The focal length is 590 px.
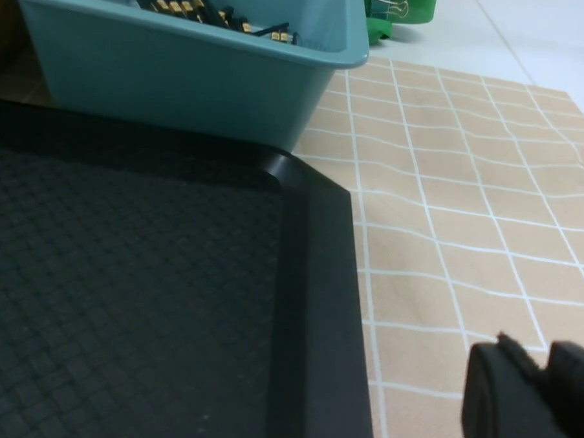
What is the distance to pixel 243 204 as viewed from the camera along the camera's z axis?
38.9 cm

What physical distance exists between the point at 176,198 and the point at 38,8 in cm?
13.6

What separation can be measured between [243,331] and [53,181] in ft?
0.54

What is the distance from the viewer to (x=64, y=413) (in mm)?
250

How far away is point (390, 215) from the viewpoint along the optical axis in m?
0.41

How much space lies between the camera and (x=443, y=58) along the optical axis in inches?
26.47

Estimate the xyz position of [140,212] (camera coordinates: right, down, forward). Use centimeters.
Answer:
(-9.3, -0.4, 36.4)

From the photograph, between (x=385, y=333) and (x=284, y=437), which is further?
(x=385, y=333)

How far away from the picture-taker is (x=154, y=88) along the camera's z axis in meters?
0.40

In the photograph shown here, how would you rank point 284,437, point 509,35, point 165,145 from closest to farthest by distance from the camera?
point 284,437 < point 165,145 < point 509,35

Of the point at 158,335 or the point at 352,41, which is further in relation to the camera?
the point at 352,41

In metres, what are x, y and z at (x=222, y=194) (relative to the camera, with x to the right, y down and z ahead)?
(-0.046, -0.016, 0.393)

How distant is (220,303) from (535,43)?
64.5cm

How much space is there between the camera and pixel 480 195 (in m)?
0.45

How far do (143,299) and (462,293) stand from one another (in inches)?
7.48

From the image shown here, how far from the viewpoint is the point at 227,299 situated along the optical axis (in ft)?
1.05

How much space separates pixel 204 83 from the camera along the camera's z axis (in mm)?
393

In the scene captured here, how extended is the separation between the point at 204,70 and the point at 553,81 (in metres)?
0.47

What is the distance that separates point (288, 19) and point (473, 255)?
0.36 meters

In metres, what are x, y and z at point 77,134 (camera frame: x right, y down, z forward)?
(-0.147, -0.058, 0.411)

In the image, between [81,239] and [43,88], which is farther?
[43,88]

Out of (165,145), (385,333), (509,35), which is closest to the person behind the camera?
(385,333)

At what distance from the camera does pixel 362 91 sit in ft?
1.86
